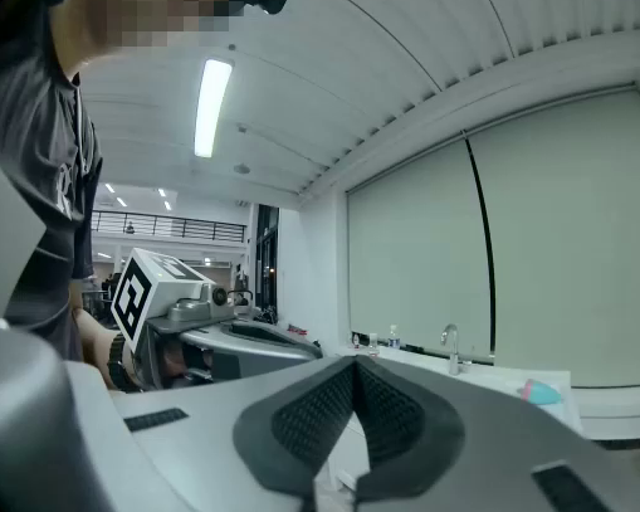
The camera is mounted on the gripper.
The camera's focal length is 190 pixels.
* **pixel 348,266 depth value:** 2.58 m
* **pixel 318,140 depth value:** 2.12 m
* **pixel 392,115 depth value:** 1.62 m
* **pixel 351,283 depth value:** 2.52 m
